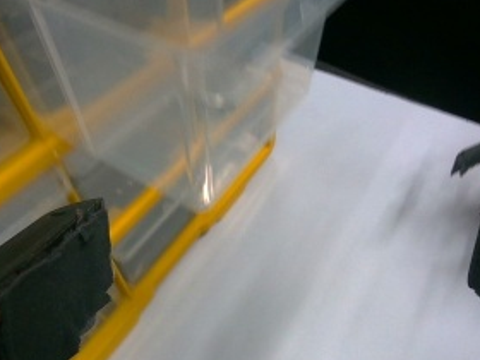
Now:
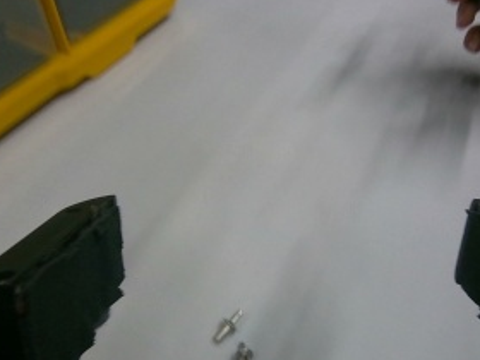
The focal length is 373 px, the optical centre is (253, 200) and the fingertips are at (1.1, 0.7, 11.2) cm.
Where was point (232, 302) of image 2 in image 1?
out of view
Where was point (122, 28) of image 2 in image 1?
[242, 179]
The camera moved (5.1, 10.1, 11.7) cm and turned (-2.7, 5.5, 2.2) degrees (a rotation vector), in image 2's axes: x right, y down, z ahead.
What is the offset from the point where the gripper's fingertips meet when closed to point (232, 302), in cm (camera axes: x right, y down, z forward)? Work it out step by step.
Match in image 1: out of view, so can't triangulate
Estimated depth: about 20.0 cm
Right of the camera = (x - centre x) * depth / focal length = (232 - 253) * 20.0 / 373 = -1.1 cm
Down from the camera = (y - centre y) * depth / focal length = (302 - 200) * 20.0 / 373 = 5.5 cm
Offset = (right, down, depth) - fingertips = (-1.1, 5.5, 20.0) - (1.1, 0.7, 11.2) = (-2.2, 4.8, 8.8) cm
If I closed now, would that point be between the fingertips? no
